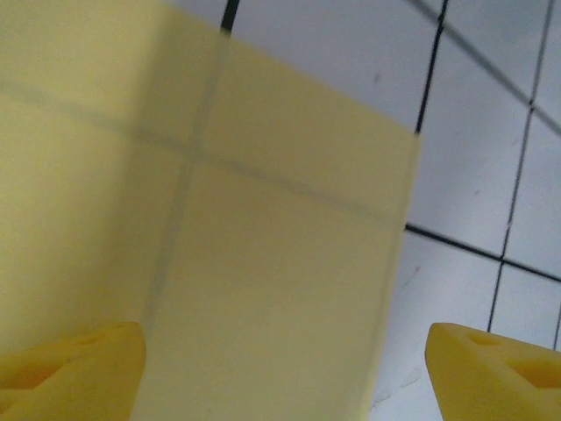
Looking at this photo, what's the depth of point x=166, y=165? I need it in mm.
It's roughly 104 mm from the lens.

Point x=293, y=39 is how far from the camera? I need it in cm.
That's 12.4 cm.

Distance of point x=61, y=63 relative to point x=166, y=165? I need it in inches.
Roughly 1.4 in.

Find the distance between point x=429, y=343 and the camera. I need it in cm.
The depth is 9.4 cm.

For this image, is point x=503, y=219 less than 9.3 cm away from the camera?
No

